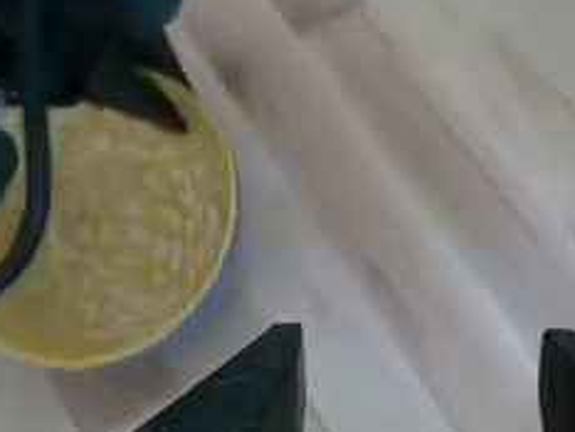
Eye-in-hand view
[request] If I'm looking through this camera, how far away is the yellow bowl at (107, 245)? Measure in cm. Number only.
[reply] 36.1
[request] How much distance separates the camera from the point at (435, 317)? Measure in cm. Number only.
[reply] 34.5
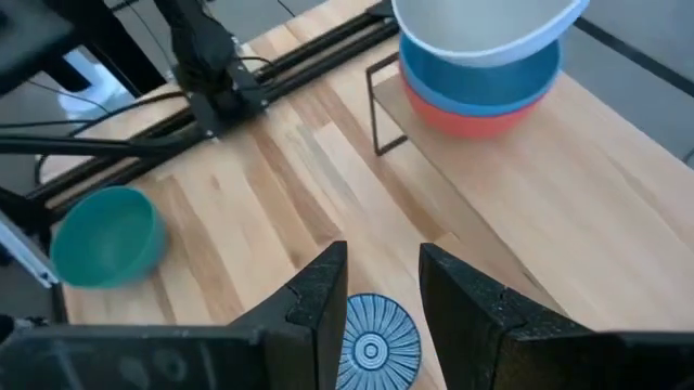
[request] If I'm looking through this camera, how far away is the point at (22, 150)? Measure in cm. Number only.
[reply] 46.6
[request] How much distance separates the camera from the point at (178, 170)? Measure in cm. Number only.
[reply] 59.9
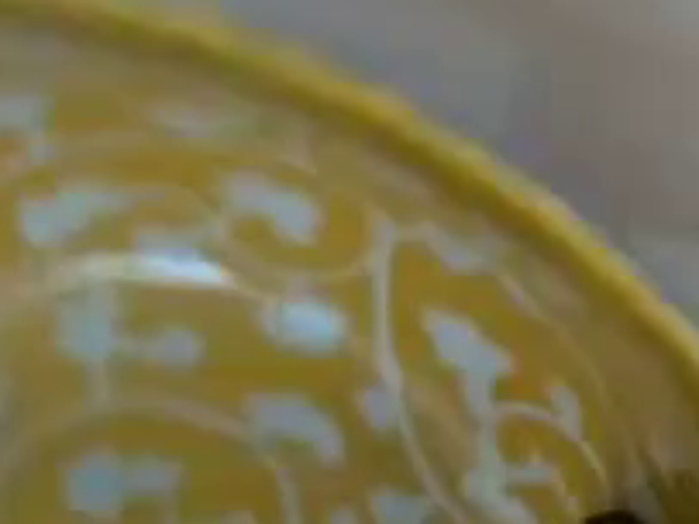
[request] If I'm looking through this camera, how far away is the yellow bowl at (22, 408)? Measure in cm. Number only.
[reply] 12.1
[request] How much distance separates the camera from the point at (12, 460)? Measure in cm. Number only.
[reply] 12.2
